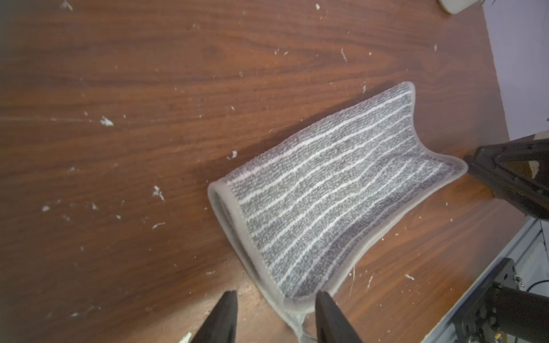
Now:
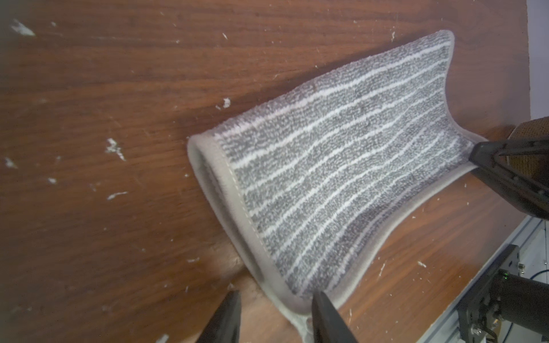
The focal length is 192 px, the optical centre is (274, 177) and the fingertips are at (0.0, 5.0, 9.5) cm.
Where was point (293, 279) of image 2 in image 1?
[286, 285]
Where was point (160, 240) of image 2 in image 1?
[187, 257]
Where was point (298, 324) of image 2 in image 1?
[294, 326]
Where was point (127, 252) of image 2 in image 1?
[164, 266]
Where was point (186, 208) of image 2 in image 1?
[205, 233]
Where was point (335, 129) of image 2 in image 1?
[316, 167]
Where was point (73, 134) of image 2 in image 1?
[132, 184]
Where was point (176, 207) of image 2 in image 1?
[199, 232]
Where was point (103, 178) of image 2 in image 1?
[150, 213]
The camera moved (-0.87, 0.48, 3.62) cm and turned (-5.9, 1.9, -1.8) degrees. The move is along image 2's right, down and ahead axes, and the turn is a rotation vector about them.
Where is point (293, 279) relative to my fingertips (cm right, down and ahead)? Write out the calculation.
Match in image 1: (286, 285)
Lens distortion: small
Corrected for the turn = (286, 285) rotated by (5.9, -1.9, 1.8) degrees = (276, 260)
Disparity in y = 260 - 279 = -19 px
Pixels from centre = 260 - 177 = 83 px
Depth = (focal length * move down - pixels from centre * move ahead) / disparity = (192 * 0.48 - 83 * 3.62) / (-19) = (92.16 - 300.46) / (-19) = -208.3 / (-19) = 11.0 cm
Right of the camera ≈ 1.1 cm
Down from the camera ≈ 5.4 cm
From the fingertips = (right, down, depth) - fingertips = (1.1, 5.4, 11.0) - (0.0, 5.0, 9.5) = (1.1, 0.4, 1.5) cm
Would the fingertips close on that exact spot? maybe
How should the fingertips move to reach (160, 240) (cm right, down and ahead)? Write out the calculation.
Match in image 1: (187, 257)
Lens distortion: small, but non-square pixels can throw off triangulation
Depth ≈ 9.3 cm
Right of the camera ≈ -5.5 cm
Down from the camera ≈ 2.9 cm
From the fingertips = (right, down, depth) - fingertips = (-5.5, 2.9, 9.3) - (0.0, 5.0, 9.5) = (-5.5, -2.1, -0.2) cm
Would the fingertips close on that exact spot? no
